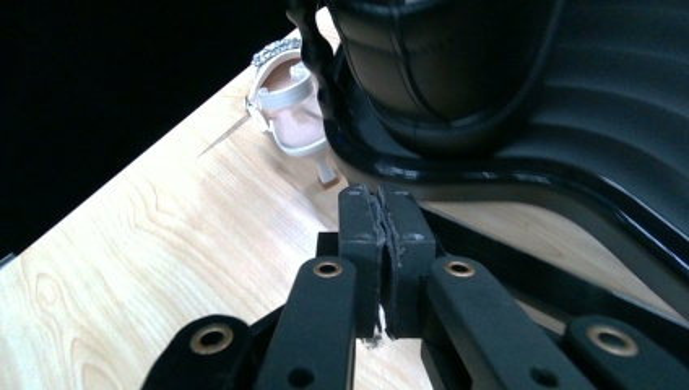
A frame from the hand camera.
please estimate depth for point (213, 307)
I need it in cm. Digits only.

28

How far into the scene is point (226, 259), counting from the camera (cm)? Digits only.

30

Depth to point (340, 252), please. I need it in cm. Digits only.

8

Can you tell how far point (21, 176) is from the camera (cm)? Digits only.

45

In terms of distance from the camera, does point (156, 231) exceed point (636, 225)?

Yes

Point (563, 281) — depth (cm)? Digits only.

22

